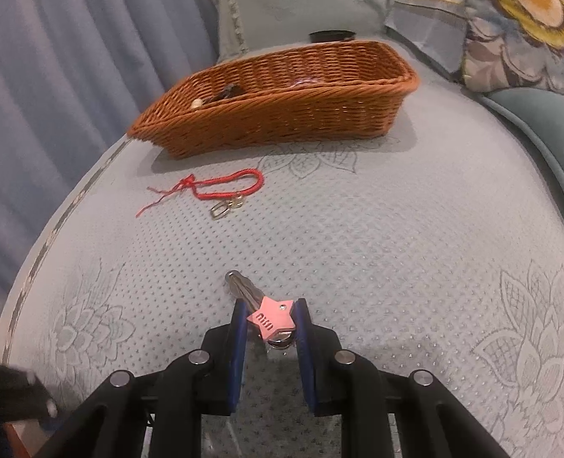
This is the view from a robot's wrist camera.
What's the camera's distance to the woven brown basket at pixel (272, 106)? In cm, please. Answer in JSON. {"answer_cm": 18.6}
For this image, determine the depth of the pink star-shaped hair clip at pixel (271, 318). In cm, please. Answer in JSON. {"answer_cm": 11.2}
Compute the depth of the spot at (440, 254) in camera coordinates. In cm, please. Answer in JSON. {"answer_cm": 13.2}
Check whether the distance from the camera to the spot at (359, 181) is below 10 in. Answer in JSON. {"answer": true}
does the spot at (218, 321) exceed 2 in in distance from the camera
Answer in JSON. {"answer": true}
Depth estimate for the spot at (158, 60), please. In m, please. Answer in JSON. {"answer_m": 0.701}
